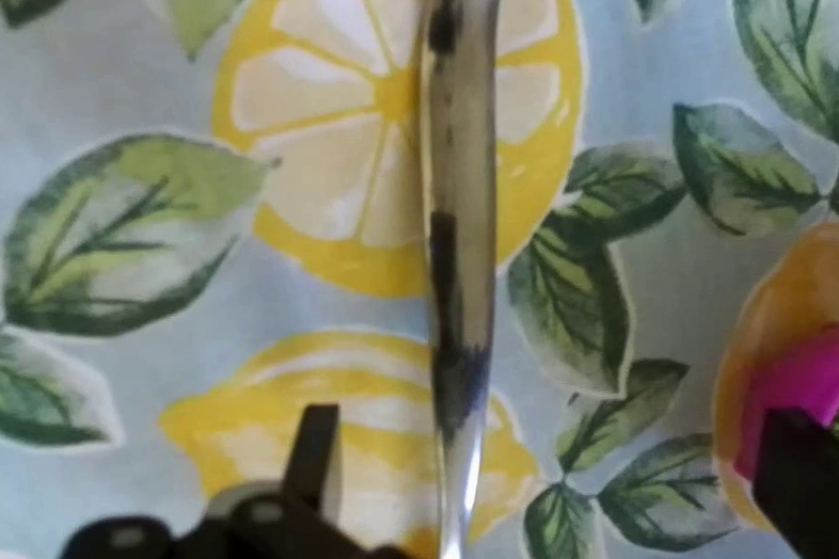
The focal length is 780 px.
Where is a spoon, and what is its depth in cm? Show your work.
Location: (458, 251)
Edges: (428, 269), (495, 270)
Size in the image = √((495 − 428)² + (270 − 269)²) = 67 px
Real size ≈ 1.5 cm
Depth = focal length × real size / size in the image = 780 × 1.5 / 67 = 17.5 cm
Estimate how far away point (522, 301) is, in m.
0.18
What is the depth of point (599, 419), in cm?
19.2
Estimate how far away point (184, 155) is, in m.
0.15
